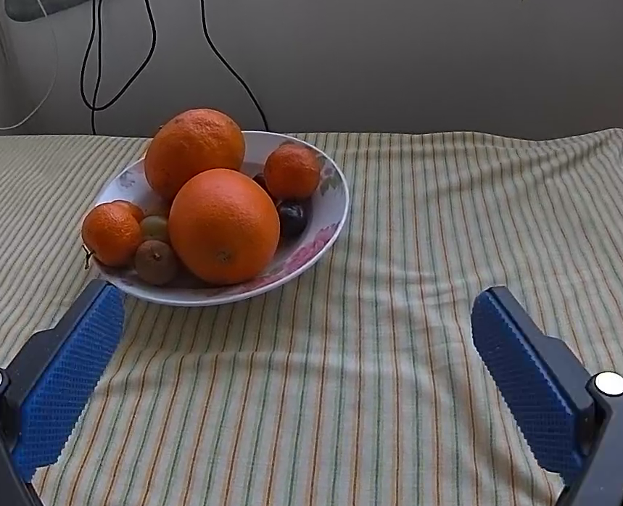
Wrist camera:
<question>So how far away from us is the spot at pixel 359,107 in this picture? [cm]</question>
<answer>About 52.8 cm.</answer>
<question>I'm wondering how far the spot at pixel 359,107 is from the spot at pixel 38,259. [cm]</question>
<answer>About 40.1 cm.</answer>
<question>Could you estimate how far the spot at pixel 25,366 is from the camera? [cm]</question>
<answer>About 7.3 cm.</answer>
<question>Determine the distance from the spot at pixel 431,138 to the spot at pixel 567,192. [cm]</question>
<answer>About 12.9 cm.</answer>
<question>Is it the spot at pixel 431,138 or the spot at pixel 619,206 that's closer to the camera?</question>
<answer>The spot at pixel 619,206.</answer>
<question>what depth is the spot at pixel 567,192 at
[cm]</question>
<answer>About 31.2 cm.</answer>
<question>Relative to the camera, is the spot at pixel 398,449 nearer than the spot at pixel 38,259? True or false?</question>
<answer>True.</answer>
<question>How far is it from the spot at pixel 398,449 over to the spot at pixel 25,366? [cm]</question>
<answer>About 16.9 cm.</answer>
